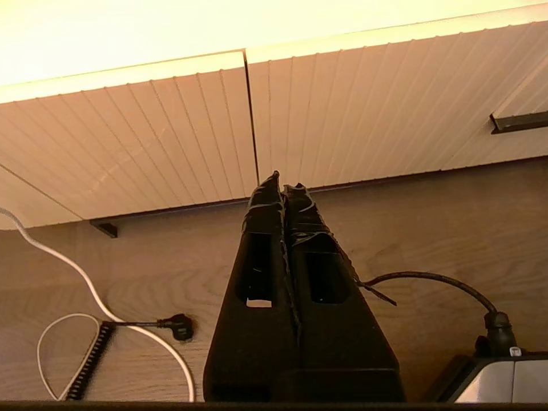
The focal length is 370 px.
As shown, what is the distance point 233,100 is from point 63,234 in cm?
49.2

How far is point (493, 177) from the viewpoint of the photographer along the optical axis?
74.9 centimetres

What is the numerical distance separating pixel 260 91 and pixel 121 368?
510 millimetres

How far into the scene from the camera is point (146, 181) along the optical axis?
19.29 inches

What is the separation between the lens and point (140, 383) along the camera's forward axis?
0.588 meters

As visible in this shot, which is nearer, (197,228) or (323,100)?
(323,100)

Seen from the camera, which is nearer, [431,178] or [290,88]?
[290,88]

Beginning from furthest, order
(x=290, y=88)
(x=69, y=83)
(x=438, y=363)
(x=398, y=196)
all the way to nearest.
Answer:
(x=398, y=196) → (x=438, y=363) → (x=290, y=88) → (x=69, y=83)

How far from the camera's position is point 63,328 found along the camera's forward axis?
61.7cm

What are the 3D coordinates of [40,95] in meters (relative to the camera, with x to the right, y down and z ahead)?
(-0.207, -0.098, 0.311)

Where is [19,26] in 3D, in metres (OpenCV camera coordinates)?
(-0.244, -0.172, 0.336)

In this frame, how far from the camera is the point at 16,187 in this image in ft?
1.432

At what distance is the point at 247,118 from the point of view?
404 mm

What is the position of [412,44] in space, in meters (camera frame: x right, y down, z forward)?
(0.127, -0.148, 0.353)

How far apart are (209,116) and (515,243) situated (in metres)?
0.612

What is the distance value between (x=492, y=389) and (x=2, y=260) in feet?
2.629

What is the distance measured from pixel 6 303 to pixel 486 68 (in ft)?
2.664

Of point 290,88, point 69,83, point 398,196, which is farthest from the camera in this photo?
point 398,196

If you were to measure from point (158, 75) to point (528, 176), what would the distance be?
2.411 ft

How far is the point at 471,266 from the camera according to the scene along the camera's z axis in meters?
0.677

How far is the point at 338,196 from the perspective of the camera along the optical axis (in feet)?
2.361

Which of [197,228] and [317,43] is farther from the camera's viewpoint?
[197,228]

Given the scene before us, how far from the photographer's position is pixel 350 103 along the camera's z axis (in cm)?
41.8
